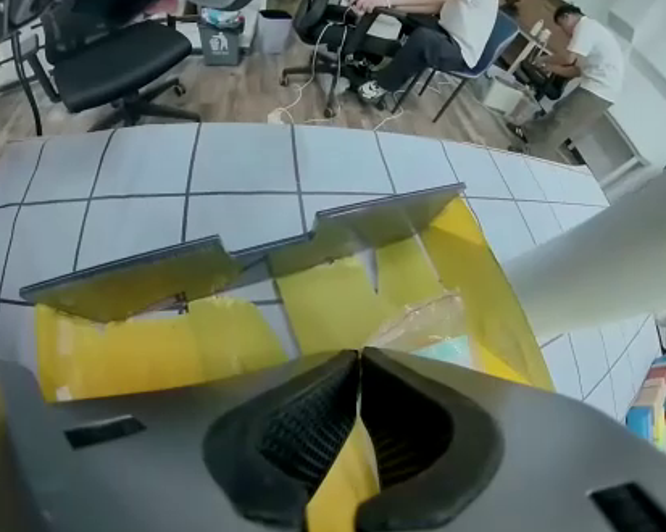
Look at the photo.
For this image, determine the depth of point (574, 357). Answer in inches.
6.2 in or so.
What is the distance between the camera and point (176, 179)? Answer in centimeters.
It's about 13.8 cm away.
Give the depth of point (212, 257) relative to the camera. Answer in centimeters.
8.6 cm.
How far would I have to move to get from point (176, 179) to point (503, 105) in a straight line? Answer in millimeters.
approx 2698 mm
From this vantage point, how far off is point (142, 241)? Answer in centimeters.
Approximately 12.4 cm.
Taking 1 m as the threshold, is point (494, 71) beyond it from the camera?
yes
